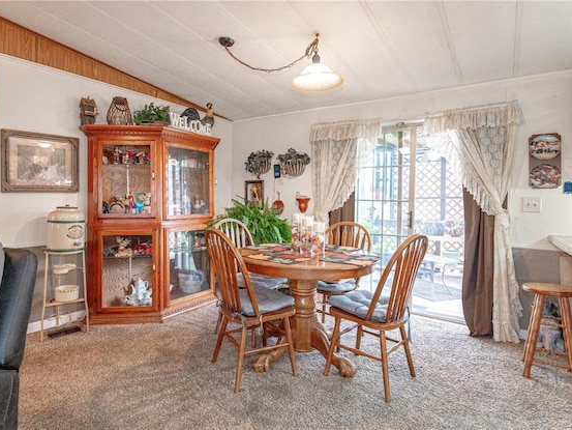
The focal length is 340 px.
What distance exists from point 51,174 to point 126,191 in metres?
0.64

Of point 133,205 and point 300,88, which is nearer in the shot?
point 300,88

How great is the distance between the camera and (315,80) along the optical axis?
214 centimetres

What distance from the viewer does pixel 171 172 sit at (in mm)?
3361

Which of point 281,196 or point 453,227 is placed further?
point 453,227

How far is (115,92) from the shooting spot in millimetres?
3346

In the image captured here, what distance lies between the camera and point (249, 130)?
4486mm

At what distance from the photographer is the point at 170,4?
2.16 m

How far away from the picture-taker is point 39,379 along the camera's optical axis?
2054 mm

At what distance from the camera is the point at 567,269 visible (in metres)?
2.59

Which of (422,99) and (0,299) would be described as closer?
(0,299)

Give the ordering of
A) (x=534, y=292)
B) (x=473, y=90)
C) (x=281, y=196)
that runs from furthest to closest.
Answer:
(x=281, y=196)
(x=473, y=90)
(x=534, y=292)

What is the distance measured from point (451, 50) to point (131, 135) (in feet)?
9.06

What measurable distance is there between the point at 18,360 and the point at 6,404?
0.15m

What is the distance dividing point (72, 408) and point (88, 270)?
63.5 inches

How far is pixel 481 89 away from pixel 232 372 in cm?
313

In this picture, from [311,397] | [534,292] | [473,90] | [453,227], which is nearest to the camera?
[311,397]

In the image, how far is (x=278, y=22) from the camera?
7.42ft

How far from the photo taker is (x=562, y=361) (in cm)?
249

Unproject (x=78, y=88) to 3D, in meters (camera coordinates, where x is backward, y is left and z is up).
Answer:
(-3.08, 1.95, 1.18)

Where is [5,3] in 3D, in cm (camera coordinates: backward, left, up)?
(-236, 202, 152)

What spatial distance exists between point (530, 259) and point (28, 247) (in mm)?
4304

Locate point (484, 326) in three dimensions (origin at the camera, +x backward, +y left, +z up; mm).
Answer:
(-2939, -1700, -958)
